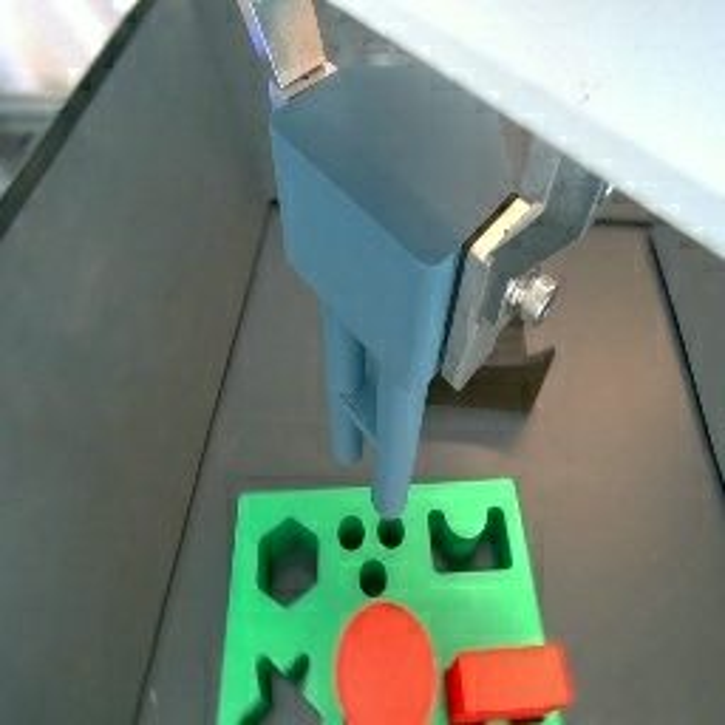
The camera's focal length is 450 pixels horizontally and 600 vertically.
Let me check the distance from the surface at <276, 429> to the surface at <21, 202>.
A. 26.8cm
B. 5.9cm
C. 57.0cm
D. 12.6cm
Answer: A
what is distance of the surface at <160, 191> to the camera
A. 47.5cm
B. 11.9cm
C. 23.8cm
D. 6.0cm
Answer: A
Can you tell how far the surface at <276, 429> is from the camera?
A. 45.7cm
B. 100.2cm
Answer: A
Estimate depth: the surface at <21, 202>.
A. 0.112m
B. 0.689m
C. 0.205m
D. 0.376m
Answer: D
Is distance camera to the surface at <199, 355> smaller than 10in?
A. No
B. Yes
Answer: A
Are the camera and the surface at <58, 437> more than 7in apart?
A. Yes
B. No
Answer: A
